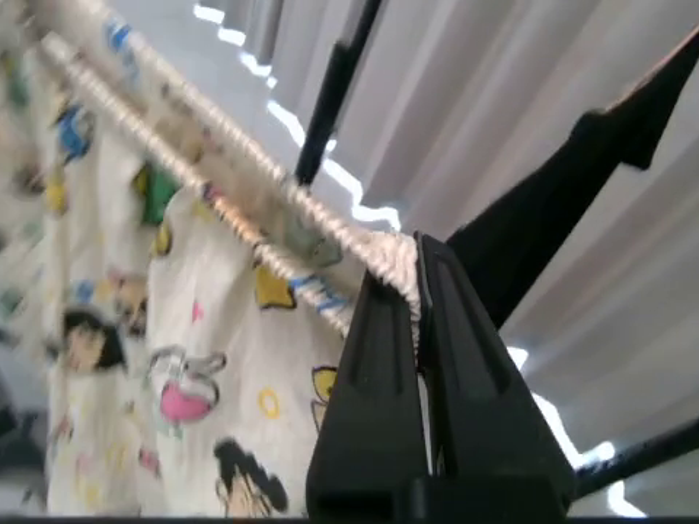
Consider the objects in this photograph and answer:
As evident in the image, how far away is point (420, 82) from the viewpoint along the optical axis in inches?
51.78

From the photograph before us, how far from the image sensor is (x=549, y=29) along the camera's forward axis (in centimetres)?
103.7

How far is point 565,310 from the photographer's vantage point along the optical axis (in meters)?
1.180

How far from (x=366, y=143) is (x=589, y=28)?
740 mm

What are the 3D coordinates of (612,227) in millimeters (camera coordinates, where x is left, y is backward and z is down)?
(-599, -1042, -78)

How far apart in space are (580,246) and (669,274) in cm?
19.6

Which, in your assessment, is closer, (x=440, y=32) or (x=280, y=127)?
(x=440, y=32)

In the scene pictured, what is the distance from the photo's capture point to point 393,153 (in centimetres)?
145.9

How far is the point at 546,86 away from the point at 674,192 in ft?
1.213

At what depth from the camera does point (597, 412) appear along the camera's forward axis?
3.827 feet

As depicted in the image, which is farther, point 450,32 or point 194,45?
point 194,45

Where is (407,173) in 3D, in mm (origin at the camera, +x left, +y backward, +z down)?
(-185, -1496, -281)

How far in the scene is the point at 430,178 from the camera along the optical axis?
139.8 centimetres

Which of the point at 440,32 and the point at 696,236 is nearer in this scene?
the point at 696,236

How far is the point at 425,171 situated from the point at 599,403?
79.7 cm

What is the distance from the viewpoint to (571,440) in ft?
4.053

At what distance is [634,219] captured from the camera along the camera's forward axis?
1.004 m

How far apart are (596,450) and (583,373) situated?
0.695 feet

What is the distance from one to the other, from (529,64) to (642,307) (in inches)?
24.55

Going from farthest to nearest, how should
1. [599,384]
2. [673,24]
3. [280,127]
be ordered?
[280,127]
[599,384]
[673,24]

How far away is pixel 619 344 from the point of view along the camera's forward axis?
42.94 inches

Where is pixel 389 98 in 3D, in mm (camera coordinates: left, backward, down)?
(-123, -1425, -498)

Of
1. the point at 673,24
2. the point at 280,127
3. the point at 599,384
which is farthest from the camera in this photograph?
the point at 280,127
